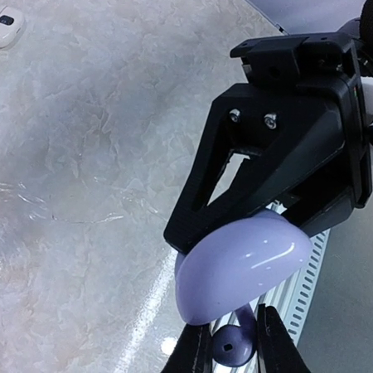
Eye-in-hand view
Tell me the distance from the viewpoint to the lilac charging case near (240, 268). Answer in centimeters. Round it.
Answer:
Somewhere near 8 cm.
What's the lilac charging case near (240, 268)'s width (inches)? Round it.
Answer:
Just about 1 in.
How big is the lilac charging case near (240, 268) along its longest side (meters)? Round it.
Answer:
Roughly 0.04 m.
